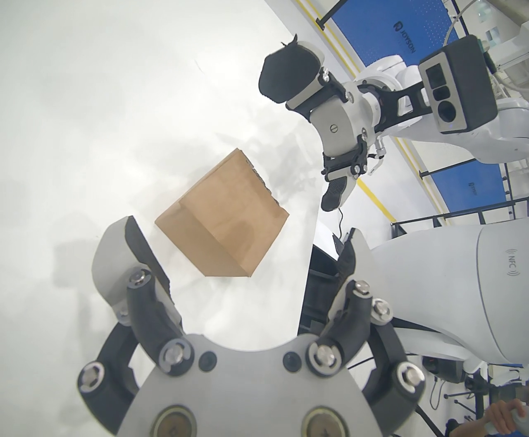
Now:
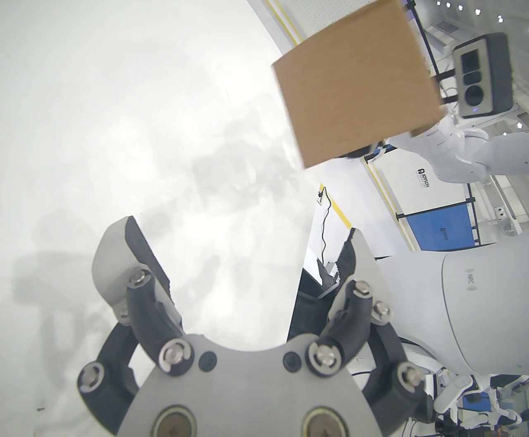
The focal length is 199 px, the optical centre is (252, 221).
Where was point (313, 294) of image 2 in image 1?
[329, 272]
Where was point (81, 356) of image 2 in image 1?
[55, 403]
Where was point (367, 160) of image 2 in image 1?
hidden
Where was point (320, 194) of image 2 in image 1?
hidden
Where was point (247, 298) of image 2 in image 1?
[243, 307]
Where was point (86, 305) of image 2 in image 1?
[49, 352]
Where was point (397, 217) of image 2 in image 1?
[421, 175]
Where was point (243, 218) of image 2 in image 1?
hidden
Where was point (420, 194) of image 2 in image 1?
[447, 149]
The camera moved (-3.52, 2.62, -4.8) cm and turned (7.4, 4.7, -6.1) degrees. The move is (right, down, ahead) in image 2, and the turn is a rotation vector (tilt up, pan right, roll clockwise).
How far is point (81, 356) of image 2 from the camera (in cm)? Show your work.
In image 1: (55, 403)
Lens distortion: too large to triangulate
Depth ~ 14.2 cm
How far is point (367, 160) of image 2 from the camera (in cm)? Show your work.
In image 1: hidden, so can't triangulate
Depth ~ 303.2 cm
